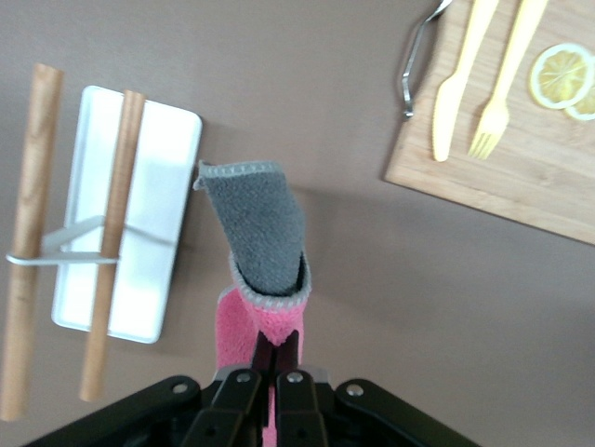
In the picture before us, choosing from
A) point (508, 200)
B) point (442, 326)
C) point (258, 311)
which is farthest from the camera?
point (442, 326)

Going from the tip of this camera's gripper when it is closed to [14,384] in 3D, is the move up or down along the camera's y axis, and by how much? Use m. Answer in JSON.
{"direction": "down", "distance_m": 0.046}

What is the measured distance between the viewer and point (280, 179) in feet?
0.43

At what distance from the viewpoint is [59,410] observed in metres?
0.40

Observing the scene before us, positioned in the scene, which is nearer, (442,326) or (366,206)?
(366,206)

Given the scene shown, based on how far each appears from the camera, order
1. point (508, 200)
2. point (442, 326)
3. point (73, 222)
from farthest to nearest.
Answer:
point (442, 326)
point (508, 200)
point (73, 222)

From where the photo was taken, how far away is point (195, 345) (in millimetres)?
391

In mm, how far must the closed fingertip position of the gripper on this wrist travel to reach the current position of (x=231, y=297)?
40

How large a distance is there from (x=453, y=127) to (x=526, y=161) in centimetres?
9.1

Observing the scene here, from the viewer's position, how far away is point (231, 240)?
0.13m

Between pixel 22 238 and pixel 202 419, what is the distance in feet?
0.67

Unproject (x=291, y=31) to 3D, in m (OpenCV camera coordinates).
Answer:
(-0.008, -0.181, 0.332)

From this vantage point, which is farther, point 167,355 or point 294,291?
point 167,355

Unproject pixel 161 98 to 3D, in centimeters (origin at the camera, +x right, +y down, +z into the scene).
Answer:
(-13.0, -12.0, 33.4)

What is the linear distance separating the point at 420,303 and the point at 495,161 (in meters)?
0.17

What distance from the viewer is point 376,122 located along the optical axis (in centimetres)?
35.6

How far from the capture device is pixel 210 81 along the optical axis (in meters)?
0.34

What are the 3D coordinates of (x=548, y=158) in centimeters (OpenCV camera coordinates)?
(25.7, -7.1, 36.9)

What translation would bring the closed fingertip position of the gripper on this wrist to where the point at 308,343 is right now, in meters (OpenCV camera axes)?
(0.019, 0.067, 0.238)

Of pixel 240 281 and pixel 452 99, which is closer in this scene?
pixel 240 281

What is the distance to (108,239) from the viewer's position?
256 mm

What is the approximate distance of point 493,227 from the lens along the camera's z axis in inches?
15.35

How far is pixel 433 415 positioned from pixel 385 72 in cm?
39.8

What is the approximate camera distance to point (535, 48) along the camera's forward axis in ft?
1.11

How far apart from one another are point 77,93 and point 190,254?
18.1cm

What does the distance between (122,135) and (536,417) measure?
556 mm

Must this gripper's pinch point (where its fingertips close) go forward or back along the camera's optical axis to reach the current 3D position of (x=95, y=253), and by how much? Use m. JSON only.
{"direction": "forward", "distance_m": 0.096}
